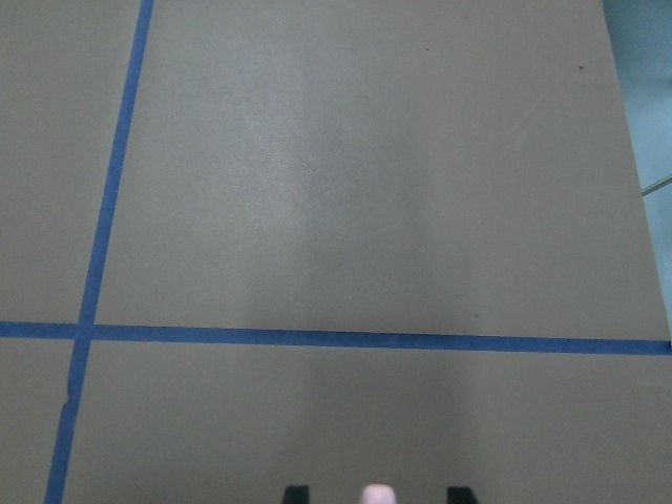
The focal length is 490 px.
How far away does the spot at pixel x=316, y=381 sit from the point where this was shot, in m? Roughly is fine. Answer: around 0.32 metres
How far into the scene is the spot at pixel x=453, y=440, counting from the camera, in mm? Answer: around 312 millimetres
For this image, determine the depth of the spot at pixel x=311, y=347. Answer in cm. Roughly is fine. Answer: around 32 centimetres
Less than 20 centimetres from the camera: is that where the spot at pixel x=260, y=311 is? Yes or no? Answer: no
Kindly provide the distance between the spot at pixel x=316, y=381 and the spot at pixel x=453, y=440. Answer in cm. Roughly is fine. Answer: around 10 centimetres
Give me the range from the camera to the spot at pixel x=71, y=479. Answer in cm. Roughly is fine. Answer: around 29 centimetres
